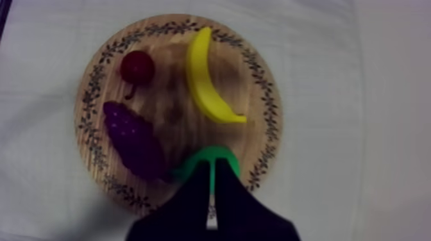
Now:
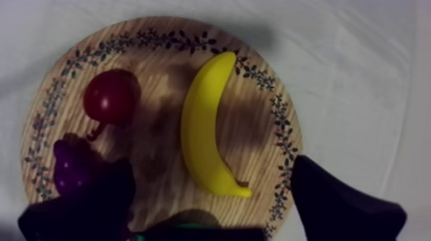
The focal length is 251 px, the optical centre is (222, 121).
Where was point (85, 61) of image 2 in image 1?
[114, 51]
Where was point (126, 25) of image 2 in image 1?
[137, 24]
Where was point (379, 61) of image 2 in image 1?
[320, 14]
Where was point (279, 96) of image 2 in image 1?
[247, 50]
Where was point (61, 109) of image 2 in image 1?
[102, 85]
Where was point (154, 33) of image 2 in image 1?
[156, 26]
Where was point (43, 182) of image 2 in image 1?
[95, 141]
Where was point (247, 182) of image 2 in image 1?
[242, 113]
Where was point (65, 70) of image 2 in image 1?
[102, 59]
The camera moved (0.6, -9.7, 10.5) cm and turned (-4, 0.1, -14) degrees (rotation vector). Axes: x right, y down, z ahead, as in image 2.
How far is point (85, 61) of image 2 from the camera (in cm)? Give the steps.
Same point in image 1: (114, 51)
Lens distortion: too large to triangulate
Estimated depth ≈ 20.1 cm
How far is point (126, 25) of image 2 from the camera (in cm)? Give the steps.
Same point in image 1: (137, 24)
Lens distortion: too large to triangulate
Estimated depth ≈ 20.8 cm
